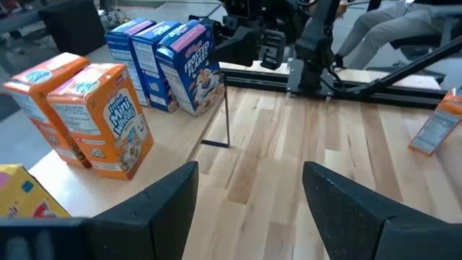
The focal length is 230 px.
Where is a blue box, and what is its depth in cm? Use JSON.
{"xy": [146, 39], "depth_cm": 30.9}
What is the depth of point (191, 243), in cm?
37.4
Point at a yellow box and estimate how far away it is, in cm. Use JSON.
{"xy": [26, 201], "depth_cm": 15.5}
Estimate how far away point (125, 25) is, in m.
0.34
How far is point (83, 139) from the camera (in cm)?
24.2
